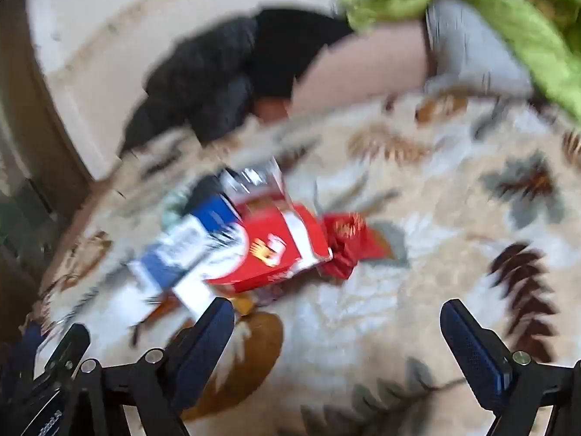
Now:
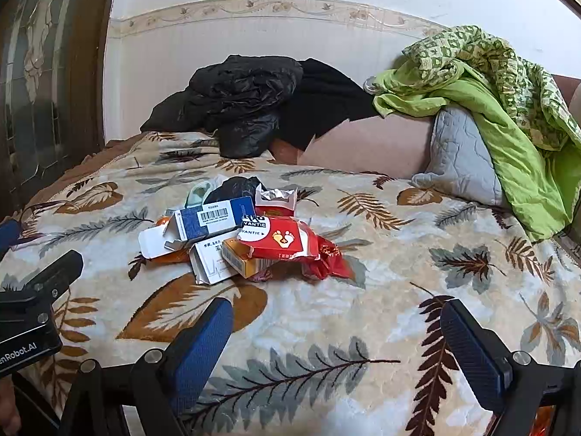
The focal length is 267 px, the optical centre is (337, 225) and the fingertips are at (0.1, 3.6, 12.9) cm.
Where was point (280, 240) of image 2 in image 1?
[265, 256]
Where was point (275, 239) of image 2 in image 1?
[257, 257]
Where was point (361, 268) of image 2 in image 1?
[398, 236]
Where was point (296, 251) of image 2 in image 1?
[292, 262]
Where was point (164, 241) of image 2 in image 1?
[144, 299]
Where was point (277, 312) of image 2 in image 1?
[299, 346]
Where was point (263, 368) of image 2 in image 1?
out of view
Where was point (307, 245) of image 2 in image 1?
[309, 243]
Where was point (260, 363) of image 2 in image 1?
[294, 432]
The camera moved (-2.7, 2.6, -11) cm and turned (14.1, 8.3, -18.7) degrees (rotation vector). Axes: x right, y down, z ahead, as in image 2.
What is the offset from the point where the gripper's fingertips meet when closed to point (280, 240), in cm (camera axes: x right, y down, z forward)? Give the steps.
Match in image 1: (265, 256)
Lens distortion: small
Without the rotation = (265, 256) rotated by (-14.1, -8.3, 18.7) degrees = (199, 294)
Parallax in x = 199 - 280 = -81 px
Pixels from centre = 199 - 337 = -138 px
Depth = (focal length · move right - pixels from centre · move ahead) / parallax = (267 · (-2.7) - (-138) · (-11)) / (-81) = (-720.9 - 1518) / (-81) = -2238.9 / (-81) = 27.6 cm
Right of the camera = (x - centre x) · depth / focal length = (280 - 337) · 27.6 / 267 = -5.9 cm
Down from the camera = (y - centre y) · depth / focal length = (240 - 225) · 27.6 / 267 = 1.6 cm
Offset = (right, down, depth) - fingertips = (-5.9, 1.6, 27.6) - (0.1, 3.6, 12.9) = (-6.0, -2.0, 14.7) cm
Between the fingers? no
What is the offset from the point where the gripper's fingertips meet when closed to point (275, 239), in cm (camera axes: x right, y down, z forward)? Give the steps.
Match in image 1: (257, 257)
Lens distortion: small
Without the rotation = (257, 257) rotated by (-14.1, -8.3, 18.7) degrees = (189, 292)
Parallax in x = 189 - 275 = -86 px
Pixels from centre = 189 - 337 = -148 px
Depth = (focal length · move right - pixels from centre · move ahead) / parallax = (267 · (-2.7) - (-148) · (-11)) / (-86) = (-720.9 - 1628) / (-86) = -2348.9 / (-86) = 27.3 cm
Right of the camera ≈ -6.5 cm
Down from the camera ≈ 1.5 cm
Offset = (right, down, depth) - fingertips = (-6.5, 1.5, 27.3) - (0.1, 3.6, 12.9) = (-6.6, -2.1, 14.4) cm
Between the fingers? no
